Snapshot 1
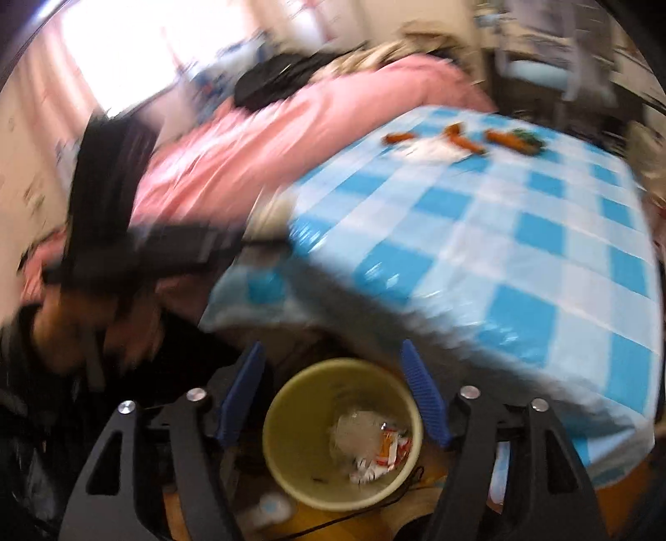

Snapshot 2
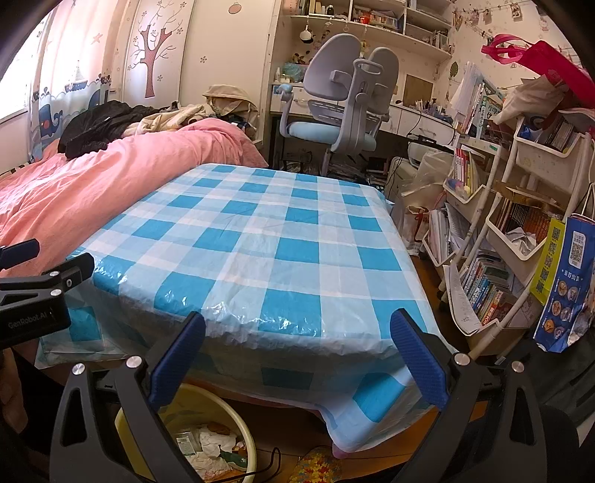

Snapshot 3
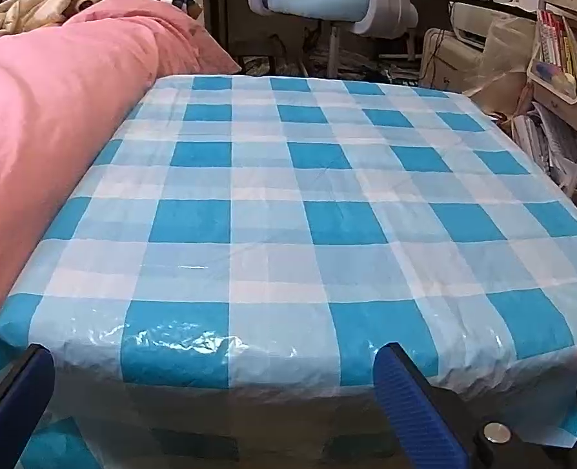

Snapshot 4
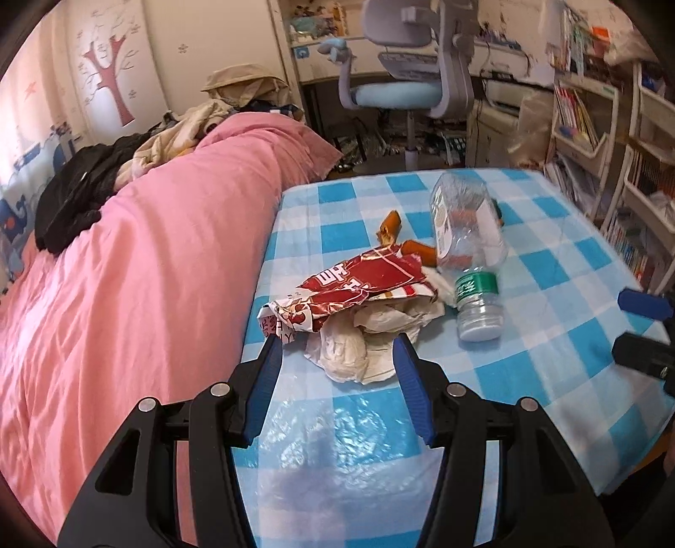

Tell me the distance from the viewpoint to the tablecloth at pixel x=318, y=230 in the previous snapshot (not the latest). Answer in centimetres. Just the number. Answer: 28.8
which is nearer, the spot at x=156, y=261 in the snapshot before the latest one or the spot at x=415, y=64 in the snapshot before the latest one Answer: spot at x=156, y=261 in the snapshot before the latest one
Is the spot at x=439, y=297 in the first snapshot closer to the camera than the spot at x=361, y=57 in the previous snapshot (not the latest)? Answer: Yes.
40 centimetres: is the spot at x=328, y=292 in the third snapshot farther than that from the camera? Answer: No.
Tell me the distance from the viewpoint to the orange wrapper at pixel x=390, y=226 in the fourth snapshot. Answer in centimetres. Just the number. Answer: 30.4
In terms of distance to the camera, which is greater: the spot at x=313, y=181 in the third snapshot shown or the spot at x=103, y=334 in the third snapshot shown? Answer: spot at x=313, y=181 in the third snapshot shown
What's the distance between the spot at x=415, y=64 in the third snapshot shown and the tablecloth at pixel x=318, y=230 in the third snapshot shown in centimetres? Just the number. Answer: 162.8
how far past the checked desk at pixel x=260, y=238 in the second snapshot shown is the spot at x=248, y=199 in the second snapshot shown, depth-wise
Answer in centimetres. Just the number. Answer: 11.1
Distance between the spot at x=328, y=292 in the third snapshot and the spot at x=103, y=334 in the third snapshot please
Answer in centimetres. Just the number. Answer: 13.2
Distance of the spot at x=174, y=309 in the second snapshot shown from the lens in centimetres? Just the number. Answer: 19.6
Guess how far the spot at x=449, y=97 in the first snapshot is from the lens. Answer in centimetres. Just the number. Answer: 57.3
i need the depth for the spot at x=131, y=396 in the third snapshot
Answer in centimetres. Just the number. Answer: 19.6
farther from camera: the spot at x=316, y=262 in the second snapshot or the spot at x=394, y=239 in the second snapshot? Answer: spot at x=394, y=239 in the second snapshot
